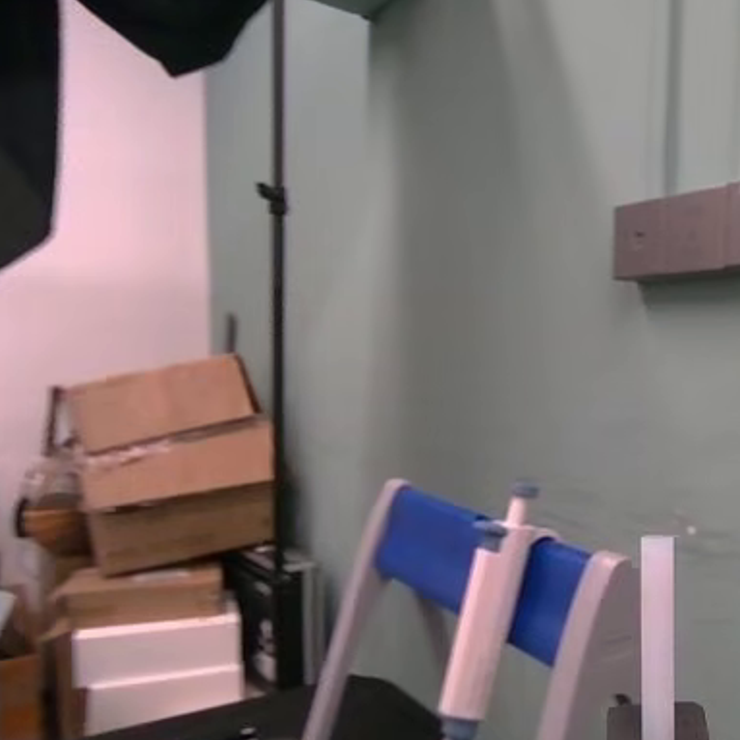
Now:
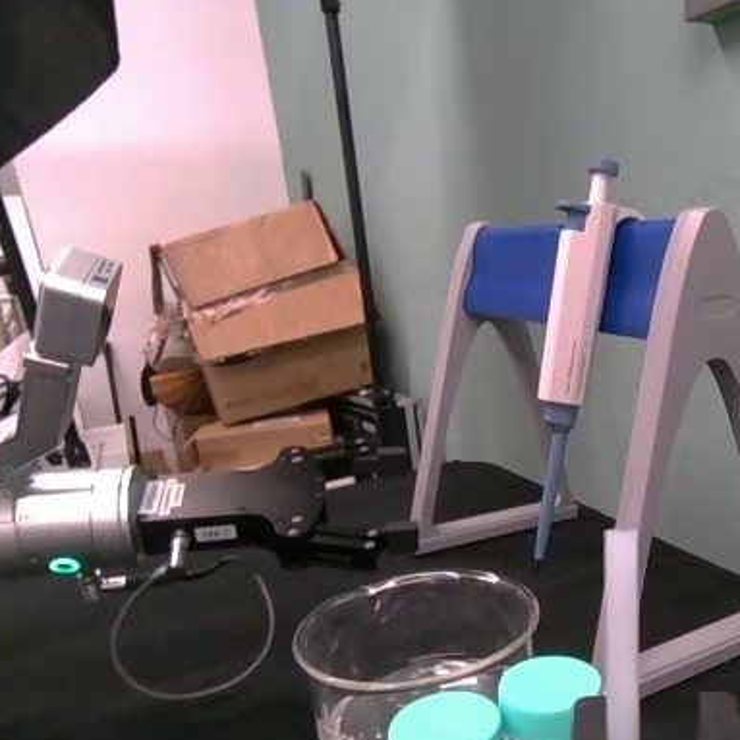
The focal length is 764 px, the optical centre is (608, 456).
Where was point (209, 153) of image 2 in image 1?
[132, 286]
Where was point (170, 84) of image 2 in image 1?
[103, 217]
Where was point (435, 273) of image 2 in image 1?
[351, 442]
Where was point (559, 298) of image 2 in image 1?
[470, 614]
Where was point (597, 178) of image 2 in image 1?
[516, 501]
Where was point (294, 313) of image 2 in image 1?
[198, 466]
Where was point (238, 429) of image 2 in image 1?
[117, 583]
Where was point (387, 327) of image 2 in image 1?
[295, 484]
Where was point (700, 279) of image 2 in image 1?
[606, 624]
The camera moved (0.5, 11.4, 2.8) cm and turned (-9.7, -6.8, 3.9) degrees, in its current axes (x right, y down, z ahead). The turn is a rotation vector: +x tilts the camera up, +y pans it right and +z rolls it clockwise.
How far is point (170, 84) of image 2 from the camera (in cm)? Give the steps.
In image 1: (103, 217)
Lens distortion: too large to triangulate
Depth by eye ≈ 227.6 cm
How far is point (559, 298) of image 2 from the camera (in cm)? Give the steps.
In image 1: (470, 614)
Lens distortion: small
Without the rotation = (470, 614) rotated by (9.7, 6.8, -3.9) degrees = (570, 487)
Shift in y = 487 - 298 = 189 px
Pixels from centre = 487 - 456 = 31 px
Depth = (focal length · move down - pixels from centre · move ahead) / shift = (764 · 11.4 - 31 · 2.8) / 189 = (8709.6 - 86.8) / 189 = 8622.8 / 189 = 45.6 cm
